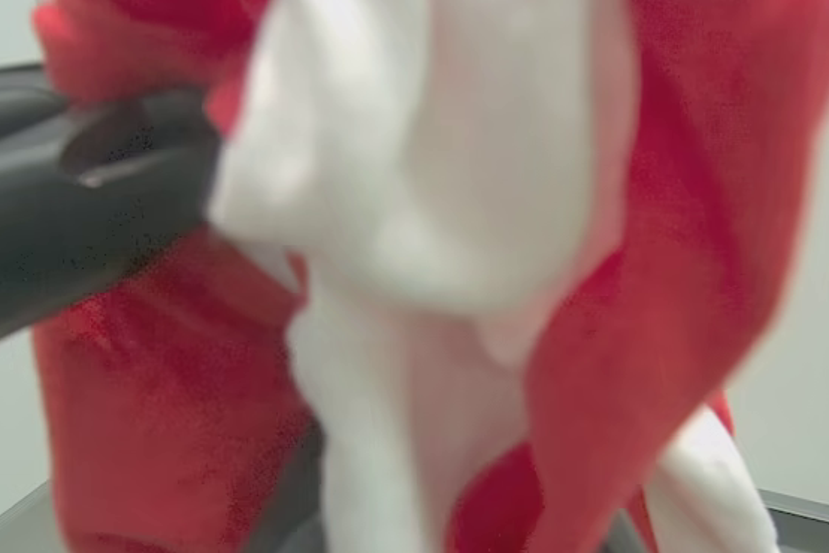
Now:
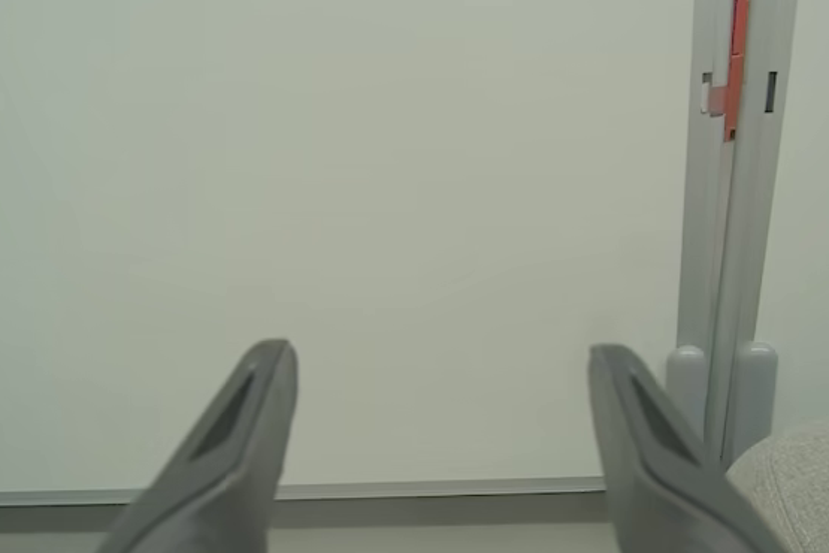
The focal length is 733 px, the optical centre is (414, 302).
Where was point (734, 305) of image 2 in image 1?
out of view
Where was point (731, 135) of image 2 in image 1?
out of view
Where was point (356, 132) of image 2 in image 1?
hidden
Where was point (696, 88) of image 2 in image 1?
out of view
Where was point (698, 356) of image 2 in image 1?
out of view
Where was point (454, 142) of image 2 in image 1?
out of view
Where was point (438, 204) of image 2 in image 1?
out of view
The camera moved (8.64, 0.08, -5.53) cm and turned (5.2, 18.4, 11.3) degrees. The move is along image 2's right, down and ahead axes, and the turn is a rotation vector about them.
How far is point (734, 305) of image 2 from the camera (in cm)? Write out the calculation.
In image 1: out of view, so can't triangulate
Estimated depth ~ 70.6 cm
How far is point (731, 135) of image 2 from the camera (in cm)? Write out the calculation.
In image 1: out of view, so can't triangulate
Estimated depth ~ 65.0 cm
